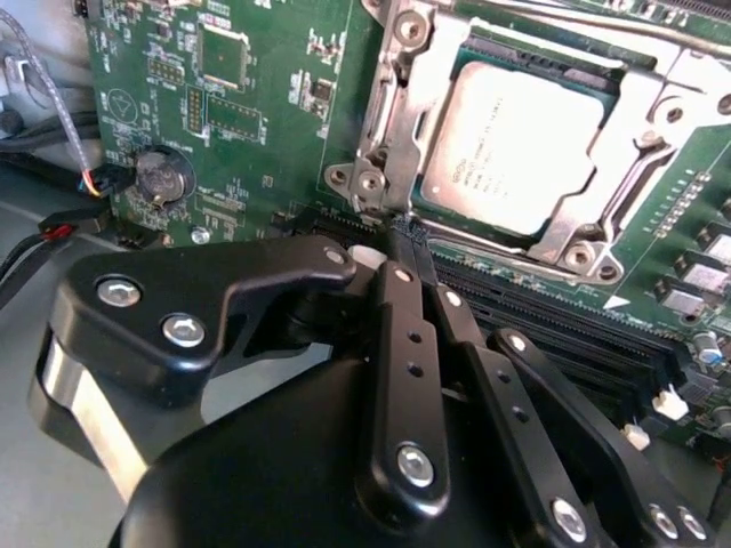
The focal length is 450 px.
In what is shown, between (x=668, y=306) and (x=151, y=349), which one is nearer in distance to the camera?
(x=151, y=349)

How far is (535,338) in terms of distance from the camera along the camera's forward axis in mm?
165

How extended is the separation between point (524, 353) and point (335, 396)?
5.8 centimetres

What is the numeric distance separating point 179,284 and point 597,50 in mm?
113

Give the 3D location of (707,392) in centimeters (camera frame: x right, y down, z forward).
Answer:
(10.7, 3.8, 14.0)

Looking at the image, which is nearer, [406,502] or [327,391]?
[406,502]

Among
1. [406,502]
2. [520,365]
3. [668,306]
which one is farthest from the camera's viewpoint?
[668,306]

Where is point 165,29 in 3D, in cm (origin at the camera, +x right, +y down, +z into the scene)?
(-6.4, -7.7, 14.2)

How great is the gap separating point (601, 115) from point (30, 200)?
23.4cm

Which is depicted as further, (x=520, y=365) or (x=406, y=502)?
(x=520, y=365)

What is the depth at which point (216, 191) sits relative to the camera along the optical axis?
0.174 metres

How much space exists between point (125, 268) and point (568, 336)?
0.143 meters

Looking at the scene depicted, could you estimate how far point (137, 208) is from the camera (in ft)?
0.628

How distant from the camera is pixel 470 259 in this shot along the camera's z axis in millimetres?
159

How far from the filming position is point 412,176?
0.139m

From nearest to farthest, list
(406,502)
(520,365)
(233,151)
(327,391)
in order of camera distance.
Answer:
(406,502) → (327,391) → (520,365) → (233,151)

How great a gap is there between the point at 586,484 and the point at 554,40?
105 millimetres

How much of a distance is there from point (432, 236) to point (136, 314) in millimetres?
111

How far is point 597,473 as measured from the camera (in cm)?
9.2

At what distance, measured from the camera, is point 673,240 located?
0.135 meters

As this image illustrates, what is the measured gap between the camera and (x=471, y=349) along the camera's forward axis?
101 millimetres

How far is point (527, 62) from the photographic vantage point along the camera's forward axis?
0.117 metres

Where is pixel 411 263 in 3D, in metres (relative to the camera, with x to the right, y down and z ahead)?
(0.014, -0.003, 0.136)
